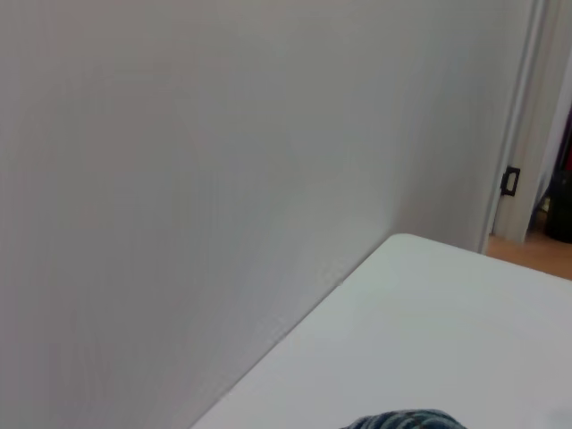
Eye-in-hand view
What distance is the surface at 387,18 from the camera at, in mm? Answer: Approximately 567mm
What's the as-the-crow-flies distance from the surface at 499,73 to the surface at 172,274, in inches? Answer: Approximately 32.9in
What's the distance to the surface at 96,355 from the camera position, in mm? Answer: Approximately 357mm
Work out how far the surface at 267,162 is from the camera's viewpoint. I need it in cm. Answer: Approximately 45.6cm
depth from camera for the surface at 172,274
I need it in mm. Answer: Approximately 395mm
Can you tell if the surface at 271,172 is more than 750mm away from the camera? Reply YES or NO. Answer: NO
